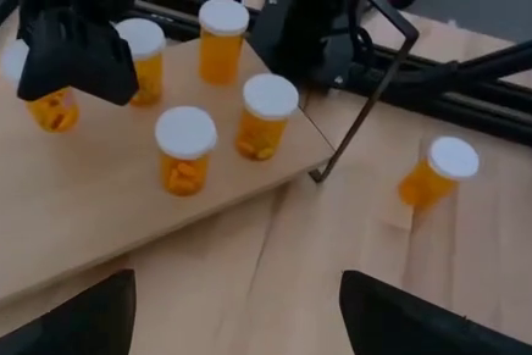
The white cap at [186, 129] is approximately 4.5 centimeters in width.
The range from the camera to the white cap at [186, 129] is 29.3 centimeters.
